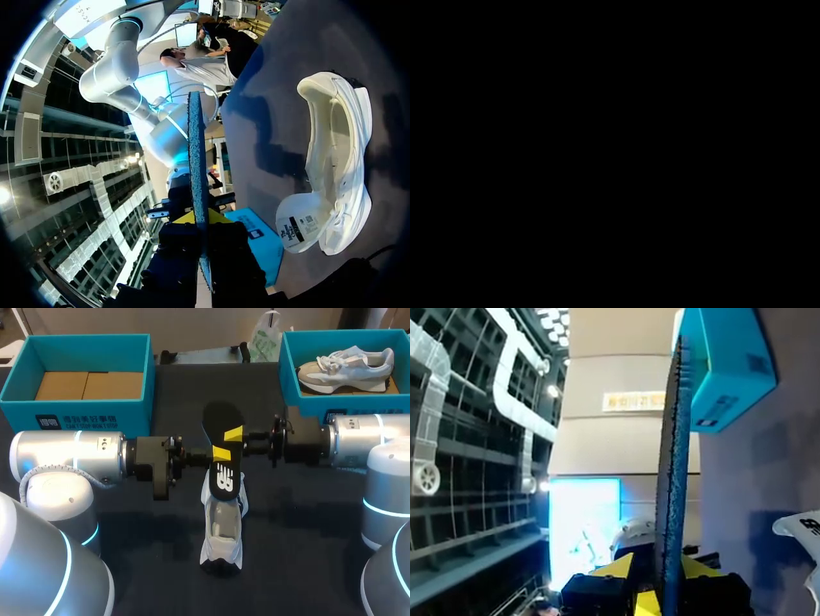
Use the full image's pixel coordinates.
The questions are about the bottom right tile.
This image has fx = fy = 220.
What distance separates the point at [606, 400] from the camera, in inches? 90.3
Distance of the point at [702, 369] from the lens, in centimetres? 61.7
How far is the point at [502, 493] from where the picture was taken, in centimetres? 584.8
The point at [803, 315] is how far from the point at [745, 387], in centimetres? 19.1
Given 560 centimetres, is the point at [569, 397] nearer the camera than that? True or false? true
